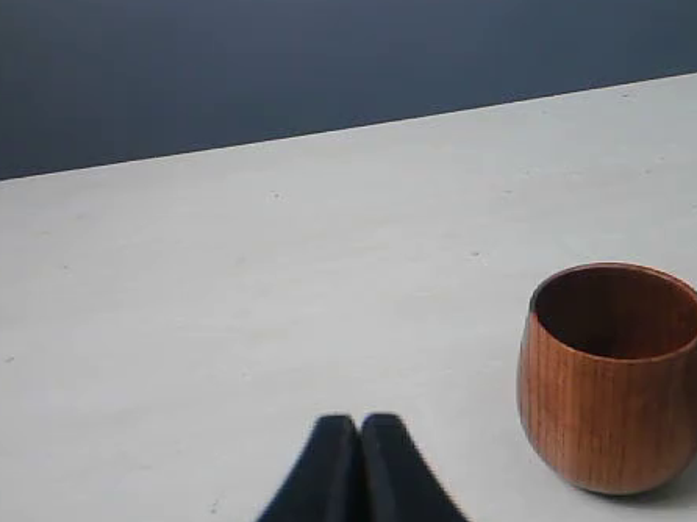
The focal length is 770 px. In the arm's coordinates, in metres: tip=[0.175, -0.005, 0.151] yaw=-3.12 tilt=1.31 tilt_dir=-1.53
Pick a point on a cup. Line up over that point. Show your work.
Cup: pixel (616, 377)
Spot straight below the gripper: below the picture
Gap right in the picture ~ 0.090 m
Gap up in the picture ~ 0.131 m
Picture right, in the arm's axes = (cos(yaw), sin(yaw)) = (cos(-3.12), sin(-3.12)) = (-1.000, -0.022)
Picture up, in the arm's axes = (-sin(yaw), cos(yaw)) = (0.022, -1.000)
Move = gap right * picture right + gap up * picture up = 0.090 * (-1.000, -0.022) + 0.131 * (0.022, -1.000) = (-0.087, -0.133) m
New position = tip + move = (0.175, -0.005) + (-0.087, -0.133) = (0.088, -0.138) m
Distance to move = sqrt((-0.087)**2 + (-0.133)**2) = 0.159 m
Already lined up (within 0.02 m)? 0.159 >= 0.02, so no
